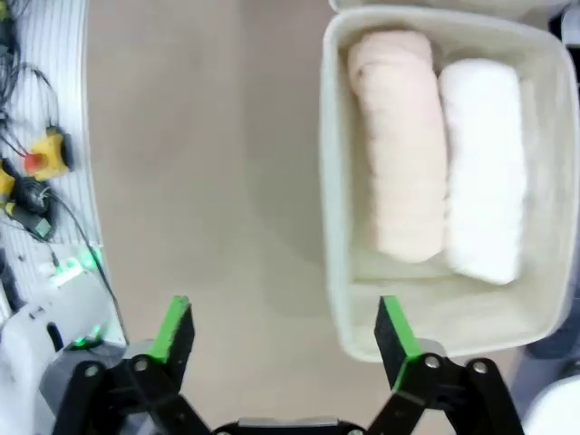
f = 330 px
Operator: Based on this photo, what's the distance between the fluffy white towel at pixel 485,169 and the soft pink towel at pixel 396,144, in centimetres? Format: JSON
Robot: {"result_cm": 8.2}
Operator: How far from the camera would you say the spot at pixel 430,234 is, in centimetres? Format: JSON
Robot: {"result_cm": 28.5}
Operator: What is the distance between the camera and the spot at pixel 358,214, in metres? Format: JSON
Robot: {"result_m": 0.349}
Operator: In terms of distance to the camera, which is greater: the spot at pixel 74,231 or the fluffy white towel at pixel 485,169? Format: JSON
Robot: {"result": "spot at pixel 74,231"}
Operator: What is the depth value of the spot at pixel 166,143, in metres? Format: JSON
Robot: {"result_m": 0.361}
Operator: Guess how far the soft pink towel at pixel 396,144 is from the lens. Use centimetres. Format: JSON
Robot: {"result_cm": 25.6}
